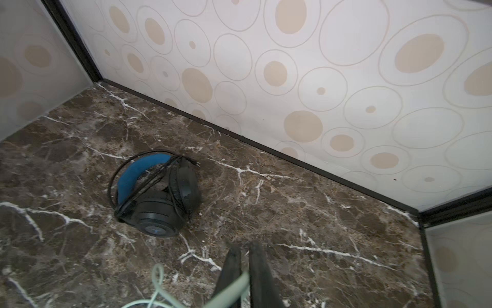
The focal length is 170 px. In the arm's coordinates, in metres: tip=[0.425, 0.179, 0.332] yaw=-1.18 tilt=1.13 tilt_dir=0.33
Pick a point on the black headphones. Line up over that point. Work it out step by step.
Black headphones: pixel (157, 203)
Going straight down, the gripper lands at: (225, 282)
Gap right in the image ≈ -0.135 m
Gap up in the image ≈ 0.109 m
Image right, in the arm's axes = (cos(yaw), sin(yaw)) = (cos(-1.18), sin(-1.18)) = (0.381, -0.925)
Image up, in the arm's axes = (-sin(yaw), cos(yaw)) = (0.925, 0.381)
Move = gap right × image right + gap up × image up = -0.135 × (0.381, -0.925) + 0.109 × (0.925, 0.381) = (0.049, 0.166) m
New position = tip + move = (0.425, 0.179) + (0.049, 0.166) = (0.474, 0.345) m
Length of the move = √(0.049² + 0.166²) = 0.173 m
Already lined up (within 0.02 m)? 0.173 ≥ 0.02, so no
